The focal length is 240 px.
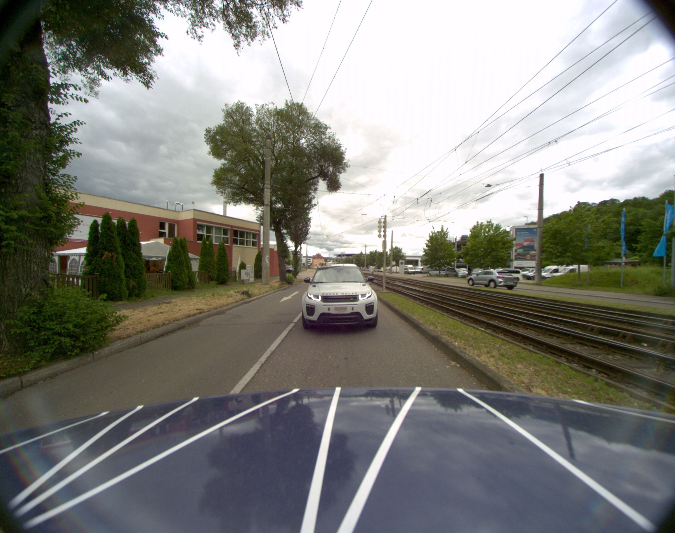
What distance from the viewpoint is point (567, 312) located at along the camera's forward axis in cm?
901

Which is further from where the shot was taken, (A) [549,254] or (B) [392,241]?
(B) [392,241]

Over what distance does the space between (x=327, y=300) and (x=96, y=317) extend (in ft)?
14.3

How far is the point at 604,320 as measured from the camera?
7.78 metres

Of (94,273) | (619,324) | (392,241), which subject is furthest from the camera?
(392,241)

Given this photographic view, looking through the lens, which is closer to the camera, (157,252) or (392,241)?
(157,252)

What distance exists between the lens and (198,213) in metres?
23.4

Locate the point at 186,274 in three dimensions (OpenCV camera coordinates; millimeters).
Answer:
(-8799, 284, 13643)

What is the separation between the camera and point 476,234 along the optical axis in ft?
107

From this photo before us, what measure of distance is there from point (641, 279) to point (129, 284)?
3647 centimetres

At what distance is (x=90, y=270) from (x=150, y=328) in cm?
578

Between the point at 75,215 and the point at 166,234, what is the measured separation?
913 inches

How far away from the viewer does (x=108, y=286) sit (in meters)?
9.15

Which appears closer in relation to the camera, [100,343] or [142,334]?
[100,343]

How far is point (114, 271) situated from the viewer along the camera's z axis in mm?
9302

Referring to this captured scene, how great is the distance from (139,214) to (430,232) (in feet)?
142

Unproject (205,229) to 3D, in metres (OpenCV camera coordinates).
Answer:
(-13.65, -4.07, 24.30)

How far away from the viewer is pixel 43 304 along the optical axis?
383 centimetres

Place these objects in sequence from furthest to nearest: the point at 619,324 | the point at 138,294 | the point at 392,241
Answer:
the point at 392,241 → the point at 138,294 → the point at 619,324

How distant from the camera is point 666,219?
18.1 m

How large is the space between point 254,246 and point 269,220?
14.7 m

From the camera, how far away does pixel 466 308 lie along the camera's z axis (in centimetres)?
1010

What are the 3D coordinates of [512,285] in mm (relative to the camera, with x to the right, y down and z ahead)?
(12780, 1175, 17407)
